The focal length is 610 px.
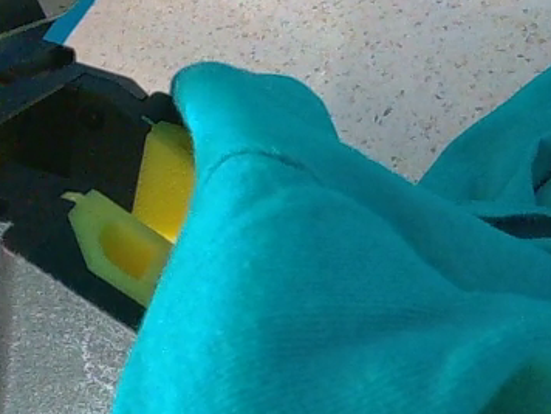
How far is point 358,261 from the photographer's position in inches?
3.09

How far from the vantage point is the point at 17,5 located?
9.9 centimetres

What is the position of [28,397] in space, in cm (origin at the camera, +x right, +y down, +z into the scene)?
(-3.9, 3.0, 9.3)

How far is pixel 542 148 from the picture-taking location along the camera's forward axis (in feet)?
0.719

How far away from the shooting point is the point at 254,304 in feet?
0.234

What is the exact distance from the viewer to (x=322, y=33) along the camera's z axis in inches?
14.96

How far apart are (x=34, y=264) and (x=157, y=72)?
0.406m

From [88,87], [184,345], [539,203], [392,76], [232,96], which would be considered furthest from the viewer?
[392,76]

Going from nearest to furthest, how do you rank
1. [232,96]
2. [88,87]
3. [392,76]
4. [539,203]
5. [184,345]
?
[184,345], [232,96], [88,87], [539,203], [392,76]

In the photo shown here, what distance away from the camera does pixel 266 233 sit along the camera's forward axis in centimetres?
7.9

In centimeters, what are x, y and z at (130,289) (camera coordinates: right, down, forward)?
(-2.2, 1.3, 9.1)

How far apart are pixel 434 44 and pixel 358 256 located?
0.274 m

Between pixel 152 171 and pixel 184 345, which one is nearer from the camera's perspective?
pixel 184 345

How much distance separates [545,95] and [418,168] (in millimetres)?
72

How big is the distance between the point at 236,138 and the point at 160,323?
0.032 meters

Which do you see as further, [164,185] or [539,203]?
[539,203]

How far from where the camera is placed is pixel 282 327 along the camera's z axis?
7.0cm

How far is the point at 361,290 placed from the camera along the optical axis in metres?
0.076

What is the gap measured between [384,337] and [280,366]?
14mm

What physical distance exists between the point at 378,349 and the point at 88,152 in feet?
0.301

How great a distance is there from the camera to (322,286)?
0.245 feet

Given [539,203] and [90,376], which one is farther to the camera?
[539,203]

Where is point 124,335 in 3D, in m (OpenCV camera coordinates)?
(-0.022, 0.019, 0.086)
